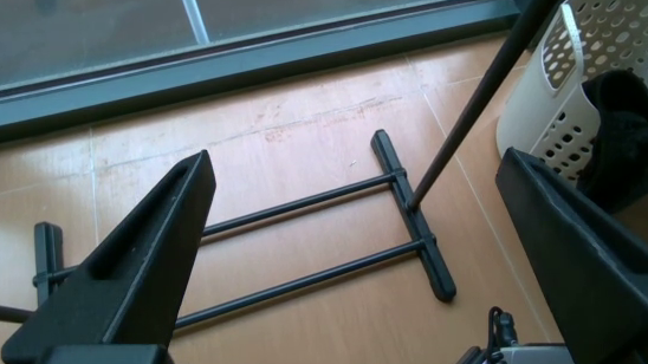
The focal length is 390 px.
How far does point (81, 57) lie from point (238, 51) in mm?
125

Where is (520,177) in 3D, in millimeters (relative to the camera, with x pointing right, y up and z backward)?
(75, 2, -146)

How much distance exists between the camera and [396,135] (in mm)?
322

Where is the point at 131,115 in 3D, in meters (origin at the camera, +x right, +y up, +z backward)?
(-0.158, 0.055, -0.316)

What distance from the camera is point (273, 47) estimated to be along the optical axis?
0.330 meters

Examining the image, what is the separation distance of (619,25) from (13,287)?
0.460 meters

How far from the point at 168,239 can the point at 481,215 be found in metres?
0.245

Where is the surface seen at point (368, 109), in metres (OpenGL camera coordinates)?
(0.038, 0.063, -0.331)

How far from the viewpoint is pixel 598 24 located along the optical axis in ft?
0.879

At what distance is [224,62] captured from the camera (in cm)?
32.3

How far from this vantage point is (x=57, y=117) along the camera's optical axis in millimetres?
299

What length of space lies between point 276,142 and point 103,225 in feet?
0.467

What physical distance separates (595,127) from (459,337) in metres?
0.159

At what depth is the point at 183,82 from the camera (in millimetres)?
312

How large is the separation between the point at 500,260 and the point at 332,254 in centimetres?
12.6

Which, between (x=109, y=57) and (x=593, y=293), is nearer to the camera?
(x=593, y=293)

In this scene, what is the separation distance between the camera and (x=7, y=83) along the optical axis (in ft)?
1.001

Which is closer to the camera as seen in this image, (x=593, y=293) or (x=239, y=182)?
(x=593, y=293)

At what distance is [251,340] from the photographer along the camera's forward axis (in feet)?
0.841

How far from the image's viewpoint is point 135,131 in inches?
12.22

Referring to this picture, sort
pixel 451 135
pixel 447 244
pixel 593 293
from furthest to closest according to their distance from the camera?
pixel 447 244 > pixel 451 135 > pixel 593 293

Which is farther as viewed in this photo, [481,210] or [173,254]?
[481,210]

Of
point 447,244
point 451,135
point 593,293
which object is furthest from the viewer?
point 447,244
